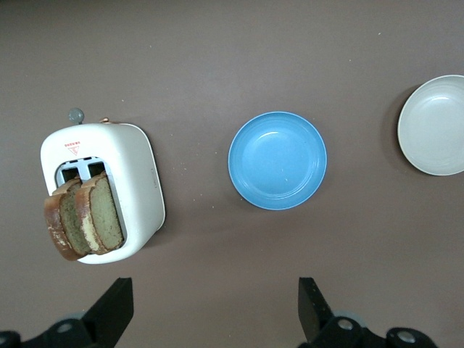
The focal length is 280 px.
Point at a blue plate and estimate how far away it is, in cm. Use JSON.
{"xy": [278, 155], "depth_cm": 57.9}
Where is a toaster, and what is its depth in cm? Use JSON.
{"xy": [83, 150], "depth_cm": 42.0}
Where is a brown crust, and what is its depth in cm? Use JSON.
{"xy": [56, 232], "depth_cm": 36.5}
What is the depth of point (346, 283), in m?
0.626
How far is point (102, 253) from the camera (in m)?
0.391
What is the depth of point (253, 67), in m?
0.560
